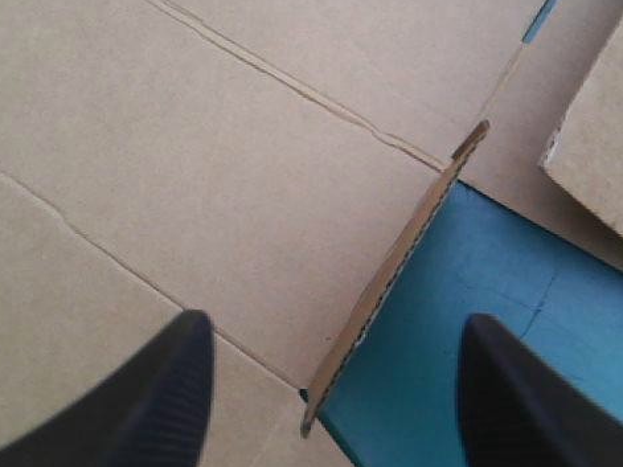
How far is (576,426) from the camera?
83 mm

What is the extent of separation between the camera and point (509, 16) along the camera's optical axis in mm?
255

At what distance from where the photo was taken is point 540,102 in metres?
0.249

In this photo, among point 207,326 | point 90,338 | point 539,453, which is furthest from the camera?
point 90,338

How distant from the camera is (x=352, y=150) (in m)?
0.262

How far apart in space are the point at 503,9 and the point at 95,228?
0.622 ft

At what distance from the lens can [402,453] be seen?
0.803ft

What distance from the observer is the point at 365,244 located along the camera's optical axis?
25.6 cm

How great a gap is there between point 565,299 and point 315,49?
139 millimetres

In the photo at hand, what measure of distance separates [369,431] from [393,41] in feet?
0.503

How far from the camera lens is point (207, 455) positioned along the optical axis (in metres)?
0.258

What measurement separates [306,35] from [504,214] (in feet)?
0.361

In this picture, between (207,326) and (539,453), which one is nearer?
(539,453)

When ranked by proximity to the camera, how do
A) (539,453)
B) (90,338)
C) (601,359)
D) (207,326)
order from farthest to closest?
(90,338), (601,359), (207,326), (539,453)

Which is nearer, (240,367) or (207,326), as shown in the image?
(207,326)

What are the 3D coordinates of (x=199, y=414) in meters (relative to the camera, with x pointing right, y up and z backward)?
(-0.019, -0.031, -0.114)

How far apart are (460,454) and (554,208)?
0.316 feet

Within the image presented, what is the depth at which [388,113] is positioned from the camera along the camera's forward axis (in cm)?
26.0

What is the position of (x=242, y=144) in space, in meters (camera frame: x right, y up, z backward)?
(-0.029, 0.037, -0.270)

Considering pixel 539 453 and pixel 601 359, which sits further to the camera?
pixel 601 359

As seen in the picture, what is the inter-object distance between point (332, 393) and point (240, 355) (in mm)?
39

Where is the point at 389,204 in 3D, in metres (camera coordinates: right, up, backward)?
(0.031, 0.011, -0.256)

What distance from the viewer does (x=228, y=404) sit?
0.847ft
